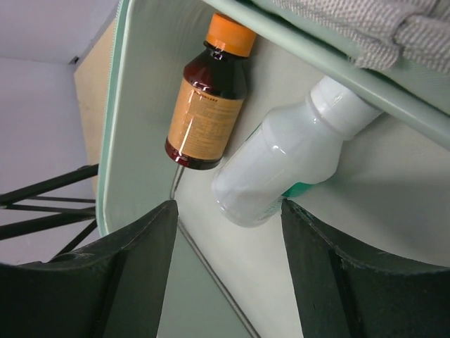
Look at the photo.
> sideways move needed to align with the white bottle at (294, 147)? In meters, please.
right by 0.030 m
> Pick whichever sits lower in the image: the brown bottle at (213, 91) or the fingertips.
the fingertips
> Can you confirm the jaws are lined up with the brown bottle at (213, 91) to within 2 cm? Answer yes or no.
no
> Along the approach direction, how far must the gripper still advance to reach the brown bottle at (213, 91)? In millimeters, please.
61 mm
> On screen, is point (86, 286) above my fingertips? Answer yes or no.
no
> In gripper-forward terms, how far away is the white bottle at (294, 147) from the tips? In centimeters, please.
0.8 cm
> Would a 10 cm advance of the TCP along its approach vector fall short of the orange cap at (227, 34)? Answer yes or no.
no
